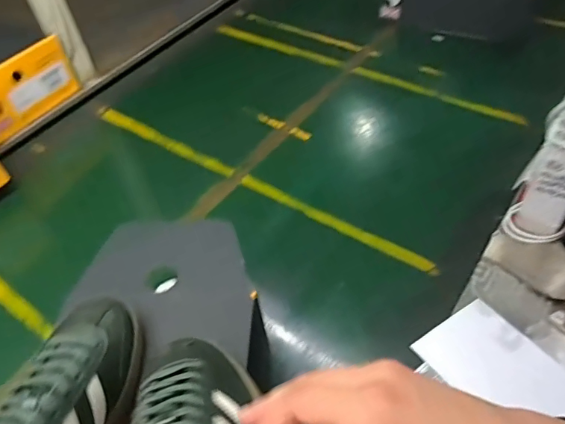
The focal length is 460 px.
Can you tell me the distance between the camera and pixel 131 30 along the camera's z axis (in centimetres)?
135.2

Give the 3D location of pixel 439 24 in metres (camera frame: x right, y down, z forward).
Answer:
(0.330, -0.393, 0.994)

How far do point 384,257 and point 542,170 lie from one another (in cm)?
22.9

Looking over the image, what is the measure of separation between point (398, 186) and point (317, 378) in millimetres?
551

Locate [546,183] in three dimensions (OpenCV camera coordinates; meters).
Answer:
(0.256, -0.027, 0.449)

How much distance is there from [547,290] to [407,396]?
38.3cm

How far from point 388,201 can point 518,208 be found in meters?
0.271

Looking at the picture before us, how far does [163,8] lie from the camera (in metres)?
1.354

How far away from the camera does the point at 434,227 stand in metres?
0.715

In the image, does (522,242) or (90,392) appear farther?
(522,242)

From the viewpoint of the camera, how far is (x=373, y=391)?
218 mm

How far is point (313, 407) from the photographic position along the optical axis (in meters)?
0.222

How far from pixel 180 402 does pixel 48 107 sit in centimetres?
72.0

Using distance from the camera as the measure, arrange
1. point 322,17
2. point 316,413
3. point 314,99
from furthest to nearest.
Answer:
point 322,17 → point 314,99 → point 316,413

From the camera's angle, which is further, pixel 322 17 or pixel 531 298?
pixel 322 17

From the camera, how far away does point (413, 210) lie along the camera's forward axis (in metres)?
0.736

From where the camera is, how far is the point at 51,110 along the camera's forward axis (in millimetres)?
857

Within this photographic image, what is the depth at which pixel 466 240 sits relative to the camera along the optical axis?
67.8cm

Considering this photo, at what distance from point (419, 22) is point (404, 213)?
19.60 inches

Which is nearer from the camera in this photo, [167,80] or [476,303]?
[476,303]

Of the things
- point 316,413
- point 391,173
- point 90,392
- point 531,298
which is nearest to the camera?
point 316,413

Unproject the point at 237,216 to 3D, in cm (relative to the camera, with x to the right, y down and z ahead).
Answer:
(-6.1, 0.8, 64.0)

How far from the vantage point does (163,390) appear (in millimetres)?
334
